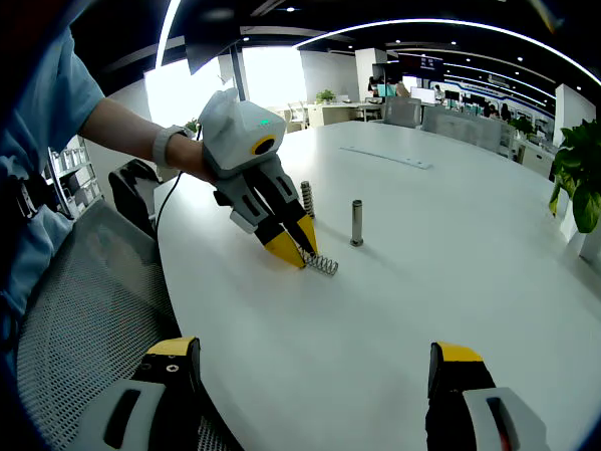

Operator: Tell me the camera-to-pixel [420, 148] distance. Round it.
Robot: Approximately 23 inches
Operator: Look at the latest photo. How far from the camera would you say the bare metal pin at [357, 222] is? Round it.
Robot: Approximately 9 inches
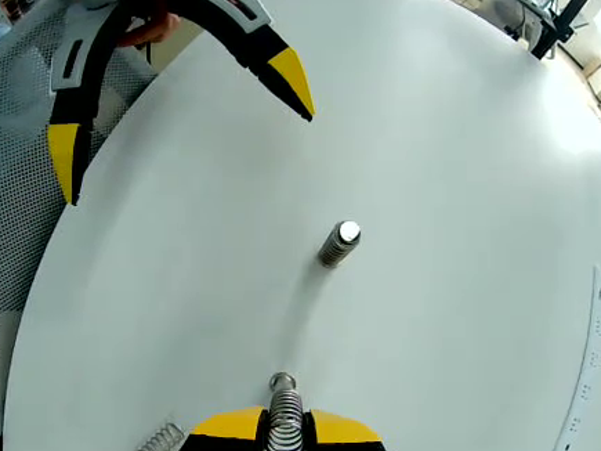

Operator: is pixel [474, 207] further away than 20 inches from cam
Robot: No
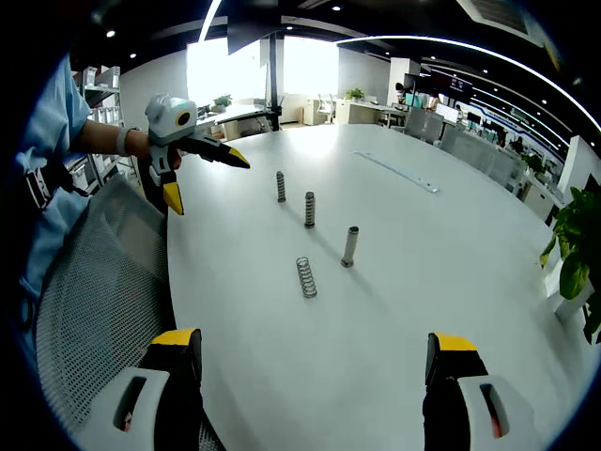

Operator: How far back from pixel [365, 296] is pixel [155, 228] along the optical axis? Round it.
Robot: Approximately 4 inches
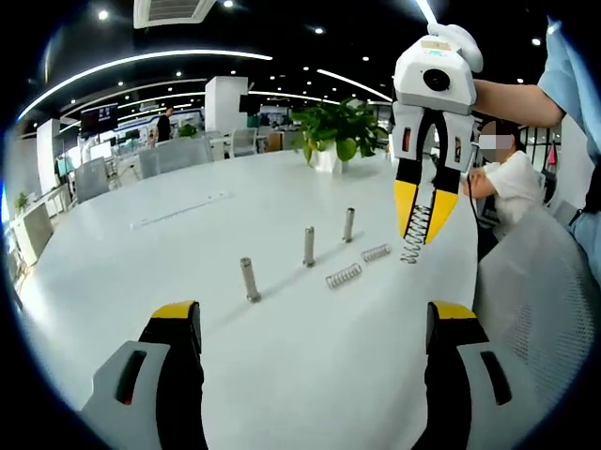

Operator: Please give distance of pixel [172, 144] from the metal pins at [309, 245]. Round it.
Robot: Approximately 41 inches
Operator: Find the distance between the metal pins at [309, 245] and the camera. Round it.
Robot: Approximately 10 inches
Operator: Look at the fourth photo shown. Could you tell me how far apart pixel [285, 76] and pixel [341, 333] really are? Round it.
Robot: Approximately 257 inches
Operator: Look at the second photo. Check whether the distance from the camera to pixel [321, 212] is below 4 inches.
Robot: No
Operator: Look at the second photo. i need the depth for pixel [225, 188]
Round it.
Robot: Approximately 9 inches
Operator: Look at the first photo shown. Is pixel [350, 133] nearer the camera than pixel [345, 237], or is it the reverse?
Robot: Pixel [345, 237]
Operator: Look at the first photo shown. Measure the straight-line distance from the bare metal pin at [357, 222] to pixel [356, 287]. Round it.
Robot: Approximately 3 inches
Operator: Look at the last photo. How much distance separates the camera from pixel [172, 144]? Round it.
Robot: Approximately 33 inches
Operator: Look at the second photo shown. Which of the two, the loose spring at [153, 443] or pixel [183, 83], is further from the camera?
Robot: Pixel [183, 83]
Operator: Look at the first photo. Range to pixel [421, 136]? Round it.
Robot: Approximately 29 inches
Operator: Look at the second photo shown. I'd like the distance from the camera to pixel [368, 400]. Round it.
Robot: Approximately 7 inches
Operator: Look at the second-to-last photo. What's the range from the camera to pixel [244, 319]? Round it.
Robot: Approximately 8 inches
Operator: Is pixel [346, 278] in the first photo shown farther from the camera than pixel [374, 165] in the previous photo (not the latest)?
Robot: No
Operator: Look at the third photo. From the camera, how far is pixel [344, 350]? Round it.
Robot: Approximately 7 inches
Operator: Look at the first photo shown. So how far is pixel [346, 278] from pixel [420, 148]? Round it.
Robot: Approximately 23 inches
